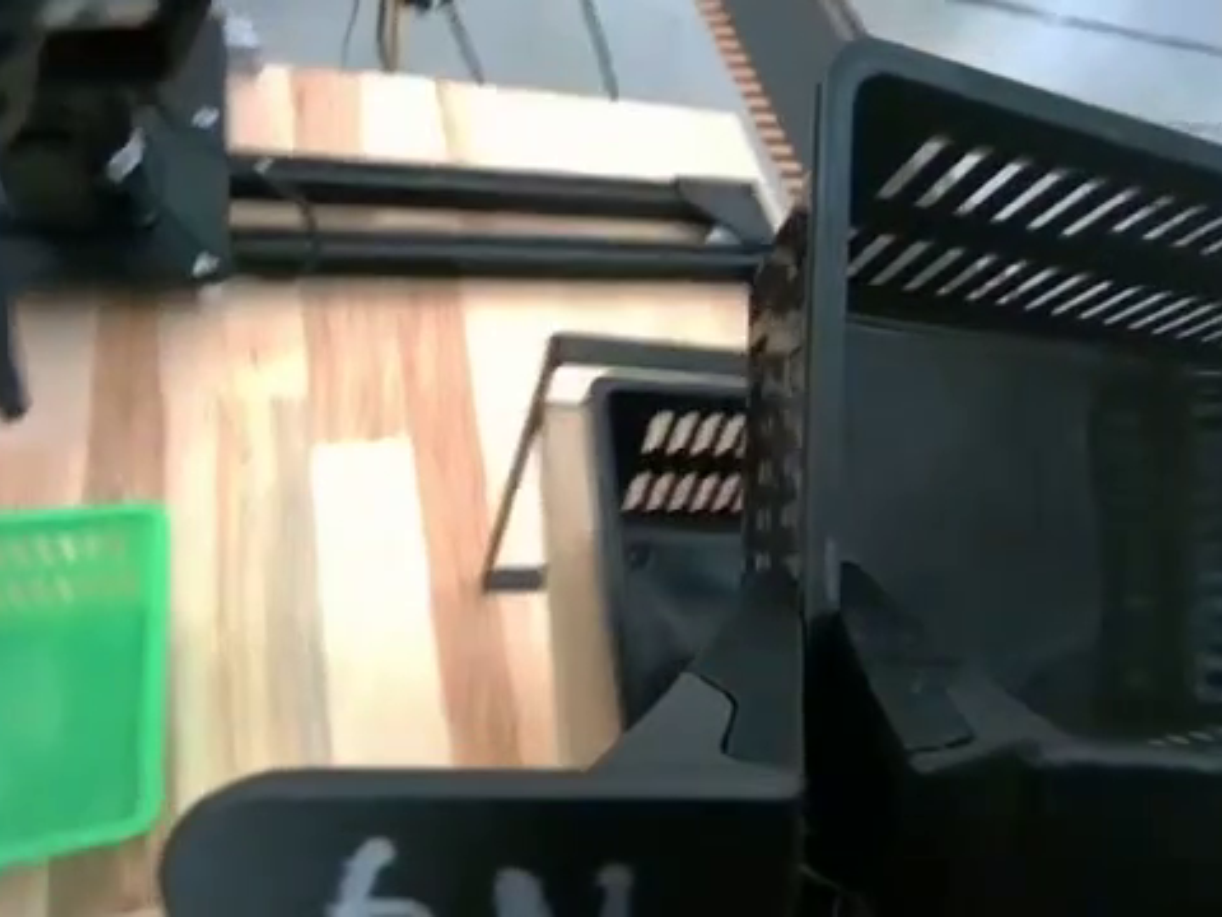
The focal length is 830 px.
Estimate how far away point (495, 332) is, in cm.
46.4
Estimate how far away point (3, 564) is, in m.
0.290
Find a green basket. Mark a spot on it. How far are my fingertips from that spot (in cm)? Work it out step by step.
Where the fingertips would meet: pixel (784, 603), depth ≈ 10.9 cm
Green basket: pixel (24, 589), depth ≈ 30.3 cm
Ahead = object depth − fingertip depth = 30.3 − 10.9 = 19.4 cm
Right of the fingertips ≈ -26.3 cm
Down from the fingertips ≈ 2.9 cm
Distance = √(ahead² + right² + down²) = √(19.4² + (-26.3)² + 2.9²) = 32.8 cm
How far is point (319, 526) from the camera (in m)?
0.370
